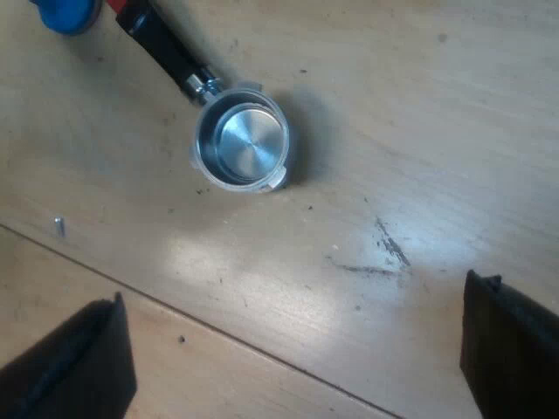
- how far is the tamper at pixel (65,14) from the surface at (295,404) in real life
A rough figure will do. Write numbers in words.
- Thirty-two centimetres.
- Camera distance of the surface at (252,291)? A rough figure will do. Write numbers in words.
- Thirty-four centimetres.
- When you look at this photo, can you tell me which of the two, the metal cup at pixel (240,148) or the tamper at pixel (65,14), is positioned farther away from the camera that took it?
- The tamper.
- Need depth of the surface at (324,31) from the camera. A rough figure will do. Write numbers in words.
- Thirty-three centimetres.
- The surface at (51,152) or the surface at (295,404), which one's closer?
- The surface at (295,404).
